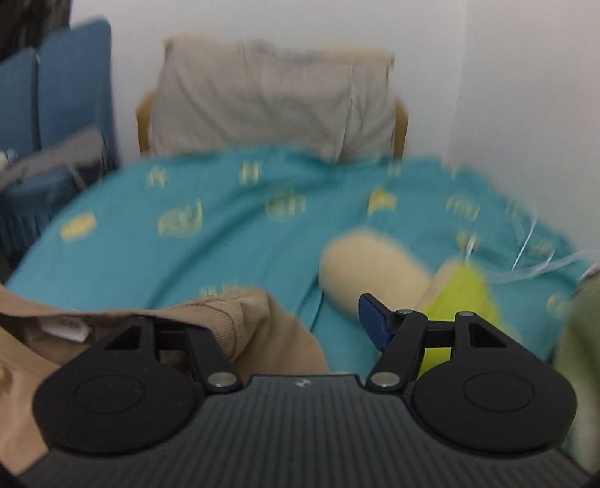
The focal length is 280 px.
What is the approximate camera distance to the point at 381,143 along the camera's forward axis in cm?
71.9

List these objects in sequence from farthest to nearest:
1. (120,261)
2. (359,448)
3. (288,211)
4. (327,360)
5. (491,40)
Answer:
(491,40) > (288,211) > (120,261) > (327,360) > (359,448)

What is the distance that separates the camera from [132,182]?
1.584 feet

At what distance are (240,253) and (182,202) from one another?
17.5 centimetres

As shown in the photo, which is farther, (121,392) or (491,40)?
(491,40)

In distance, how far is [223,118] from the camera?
63.6cm

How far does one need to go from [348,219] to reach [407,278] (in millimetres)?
214

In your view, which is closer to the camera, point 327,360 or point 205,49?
point 327,360

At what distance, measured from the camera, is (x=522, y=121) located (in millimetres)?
578

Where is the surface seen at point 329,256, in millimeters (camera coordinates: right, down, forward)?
(23, 23, 271)

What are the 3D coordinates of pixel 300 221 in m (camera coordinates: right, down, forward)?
(-0.006, -0.017, 0.407)

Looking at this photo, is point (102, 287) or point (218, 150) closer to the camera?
point (102, 287)

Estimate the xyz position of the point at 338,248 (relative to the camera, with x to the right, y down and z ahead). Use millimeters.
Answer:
(32, 15, 270)

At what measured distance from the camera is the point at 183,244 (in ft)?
1.080

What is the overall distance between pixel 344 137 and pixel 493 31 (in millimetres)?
684

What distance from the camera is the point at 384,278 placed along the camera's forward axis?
22.8 cm

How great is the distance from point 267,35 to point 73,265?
0.834 m

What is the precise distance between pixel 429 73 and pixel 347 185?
667 mm

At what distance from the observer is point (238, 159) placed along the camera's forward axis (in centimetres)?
59.1

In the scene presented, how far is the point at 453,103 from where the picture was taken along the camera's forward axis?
0.876 meters

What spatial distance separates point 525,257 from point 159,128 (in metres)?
0.891

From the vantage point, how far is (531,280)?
313 mm

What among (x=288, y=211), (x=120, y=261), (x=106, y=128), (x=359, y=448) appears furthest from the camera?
(x=106, y=128)
